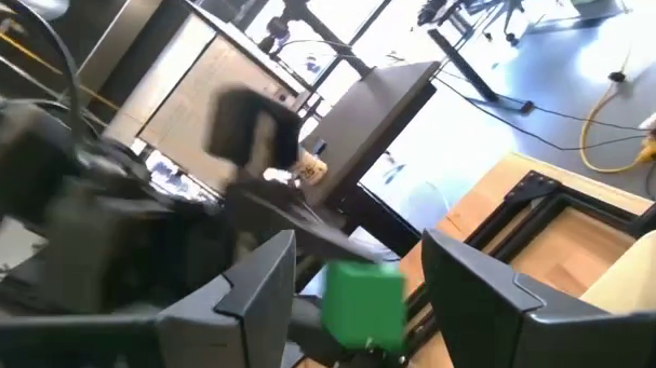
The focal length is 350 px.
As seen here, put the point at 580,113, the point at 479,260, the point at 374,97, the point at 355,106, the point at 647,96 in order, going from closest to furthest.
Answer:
the point at 479,260 → the point at 374,97 → the point at 355,106 → the point at 647,96 → the point at 580,113

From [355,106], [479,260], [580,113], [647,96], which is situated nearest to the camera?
[479,260]

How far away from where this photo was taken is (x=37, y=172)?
18.9cm

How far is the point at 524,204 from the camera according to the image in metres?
0.508

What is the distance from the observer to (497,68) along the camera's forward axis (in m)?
2.631

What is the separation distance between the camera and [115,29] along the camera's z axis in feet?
8.807

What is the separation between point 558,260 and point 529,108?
1.922 metres

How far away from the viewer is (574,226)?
0.445 m

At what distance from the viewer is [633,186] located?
1.294 meters

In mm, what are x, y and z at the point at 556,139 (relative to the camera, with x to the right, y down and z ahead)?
(1140, -222, 1742)

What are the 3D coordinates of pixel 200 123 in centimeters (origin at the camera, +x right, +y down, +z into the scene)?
(-100.5, -47.7, 275.4)

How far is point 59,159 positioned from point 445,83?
2.710 metres

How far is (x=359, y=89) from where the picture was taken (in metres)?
1.178

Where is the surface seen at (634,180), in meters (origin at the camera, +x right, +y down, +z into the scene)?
(1.149, -0.012, 1.302)

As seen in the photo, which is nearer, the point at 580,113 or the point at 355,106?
the point at 355,106

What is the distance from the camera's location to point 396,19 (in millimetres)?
2851

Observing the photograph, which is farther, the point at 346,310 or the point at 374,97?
the point at 374,97

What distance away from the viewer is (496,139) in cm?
204.9

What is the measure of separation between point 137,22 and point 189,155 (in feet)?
3.638

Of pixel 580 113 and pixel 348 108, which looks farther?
pixel 580 113

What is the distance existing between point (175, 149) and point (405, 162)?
181.2 centimetres

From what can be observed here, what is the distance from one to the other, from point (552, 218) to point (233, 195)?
0.458 meters

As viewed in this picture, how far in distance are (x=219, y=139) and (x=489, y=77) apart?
286.1cm
